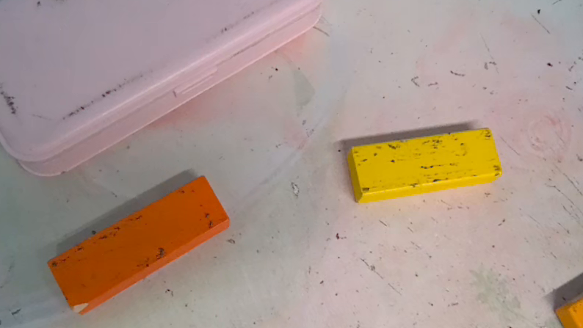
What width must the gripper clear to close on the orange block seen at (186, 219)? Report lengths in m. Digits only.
0.030
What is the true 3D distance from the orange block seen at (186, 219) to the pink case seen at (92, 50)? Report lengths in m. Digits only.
0.097
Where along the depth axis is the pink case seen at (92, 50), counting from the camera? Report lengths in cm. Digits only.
26.1
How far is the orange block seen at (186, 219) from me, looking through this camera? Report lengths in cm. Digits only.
26.2
